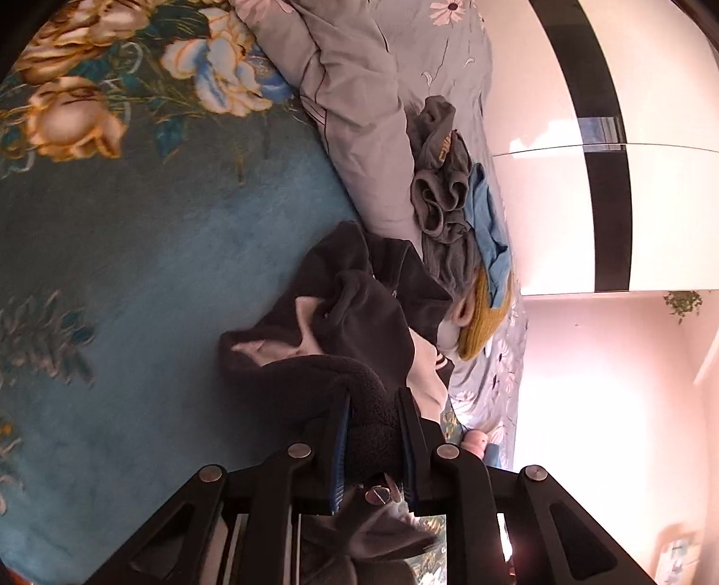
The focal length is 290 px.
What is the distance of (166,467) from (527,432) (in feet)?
7.40

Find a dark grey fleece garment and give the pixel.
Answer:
[359, 311]

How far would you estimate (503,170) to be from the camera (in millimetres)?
1307

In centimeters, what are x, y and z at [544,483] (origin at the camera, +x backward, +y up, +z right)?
(-5.0, -4.7, 4.6)

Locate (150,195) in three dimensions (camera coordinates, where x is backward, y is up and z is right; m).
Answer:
(-0.188, 0.085, -0.175)

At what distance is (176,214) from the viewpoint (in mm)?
209

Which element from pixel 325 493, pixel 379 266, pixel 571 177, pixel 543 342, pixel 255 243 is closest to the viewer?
pixel 325 493

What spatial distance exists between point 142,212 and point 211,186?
0.07 m

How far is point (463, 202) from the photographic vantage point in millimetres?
456

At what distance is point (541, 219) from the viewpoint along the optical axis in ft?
4.51

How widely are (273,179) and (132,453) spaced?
0.30 metres

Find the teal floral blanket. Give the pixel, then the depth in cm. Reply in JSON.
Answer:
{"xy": [127, 249], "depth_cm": 17.3}

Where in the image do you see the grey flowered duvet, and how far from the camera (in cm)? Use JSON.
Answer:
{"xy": [359, 102], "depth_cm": 32.2}

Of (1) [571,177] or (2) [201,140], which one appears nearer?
(2) [201,140]

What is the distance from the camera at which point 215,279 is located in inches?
9.40

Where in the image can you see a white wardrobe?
(668, 173)

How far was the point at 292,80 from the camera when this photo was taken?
0.993 feet

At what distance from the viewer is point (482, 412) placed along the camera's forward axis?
2.098ft

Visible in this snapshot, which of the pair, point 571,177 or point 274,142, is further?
point 571,177

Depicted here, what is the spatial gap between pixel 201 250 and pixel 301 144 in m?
0.19

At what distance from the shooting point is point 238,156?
26.0 cm
